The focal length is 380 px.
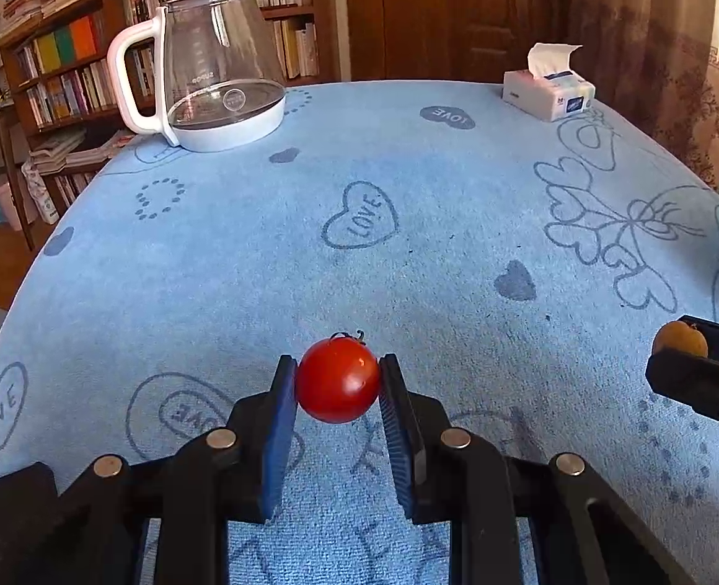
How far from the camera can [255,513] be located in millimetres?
67

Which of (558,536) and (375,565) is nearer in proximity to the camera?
(558,536)

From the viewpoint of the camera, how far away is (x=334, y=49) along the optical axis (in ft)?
3.809

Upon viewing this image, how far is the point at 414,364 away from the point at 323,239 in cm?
11.9

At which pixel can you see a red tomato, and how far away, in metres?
[339,381], 0.110 metres

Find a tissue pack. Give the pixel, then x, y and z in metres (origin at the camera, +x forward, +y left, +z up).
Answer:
(550, 92), at (0.408, -0.257, 0.257)

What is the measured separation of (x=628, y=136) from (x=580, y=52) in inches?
29.45

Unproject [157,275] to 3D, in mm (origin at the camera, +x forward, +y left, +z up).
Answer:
(247, 145, 10)

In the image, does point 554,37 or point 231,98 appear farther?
point 554,37

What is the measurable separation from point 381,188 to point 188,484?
0.290m

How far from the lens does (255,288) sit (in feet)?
0.794

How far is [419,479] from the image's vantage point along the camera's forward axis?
7.4 centimetres

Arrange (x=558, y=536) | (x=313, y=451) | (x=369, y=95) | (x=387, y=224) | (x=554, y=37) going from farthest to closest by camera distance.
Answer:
(x=554, y=37)
(x=369, y=95)
(x=387, y=224)
(x=313, y=451)
(x=558, y=536)

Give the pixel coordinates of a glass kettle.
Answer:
(218,64)

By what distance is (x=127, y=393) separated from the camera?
7.22 inches

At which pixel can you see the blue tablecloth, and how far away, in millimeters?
(404, 232), 280 millimeters

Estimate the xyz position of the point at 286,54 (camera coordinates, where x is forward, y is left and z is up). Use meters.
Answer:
(1.081, 0.238, 0.794)

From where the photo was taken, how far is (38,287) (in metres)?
0.230

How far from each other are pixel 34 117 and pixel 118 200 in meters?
1.866

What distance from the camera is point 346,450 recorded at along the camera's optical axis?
171mm

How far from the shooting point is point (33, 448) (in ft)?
0.478
